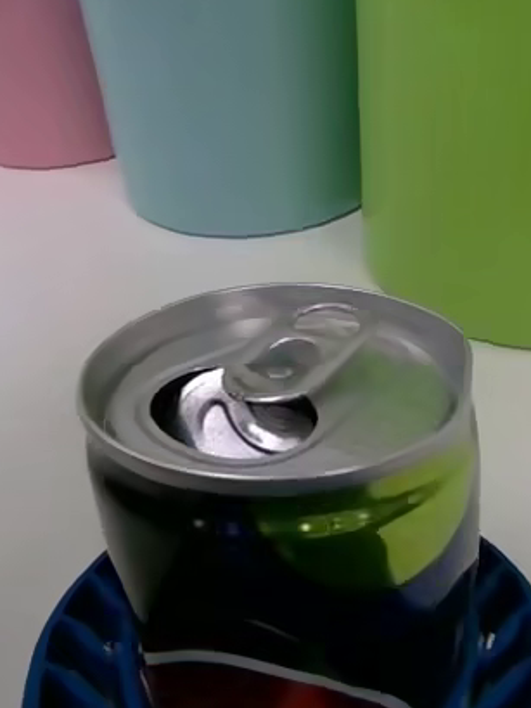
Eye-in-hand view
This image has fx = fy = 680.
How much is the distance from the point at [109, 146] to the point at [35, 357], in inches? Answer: about 8.1 inches
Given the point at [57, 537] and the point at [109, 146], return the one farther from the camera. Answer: the point at [109, 146]
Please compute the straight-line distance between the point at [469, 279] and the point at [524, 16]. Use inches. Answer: about 3.6 inches
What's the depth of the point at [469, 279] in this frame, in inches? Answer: about 9.7 inches
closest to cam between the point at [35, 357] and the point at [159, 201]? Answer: the point at [35, 357]
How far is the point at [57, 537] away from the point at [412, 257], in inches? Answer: about 6.3 inches
